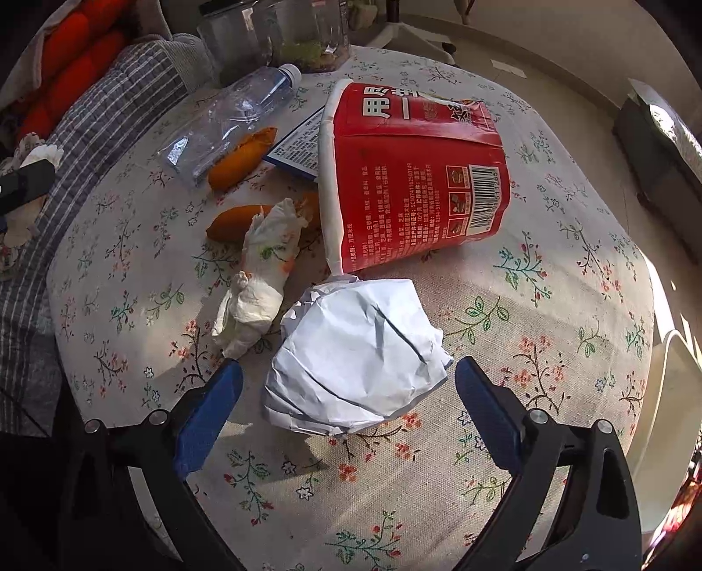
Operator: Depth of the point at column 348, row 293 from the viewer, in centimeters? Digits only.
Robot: 9.2
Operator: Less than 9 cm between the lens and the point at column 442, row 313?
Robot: nope
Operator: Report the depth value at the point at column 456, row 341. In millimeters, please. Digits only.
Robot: 142
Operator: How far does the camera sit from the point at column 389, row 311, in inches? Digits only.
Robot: 3.6
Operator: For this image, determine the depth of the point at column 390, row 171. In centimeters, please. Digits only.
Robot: 10.6
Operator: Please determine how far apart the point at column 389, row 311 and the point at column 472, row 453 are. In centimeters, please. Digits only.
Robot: 10.2
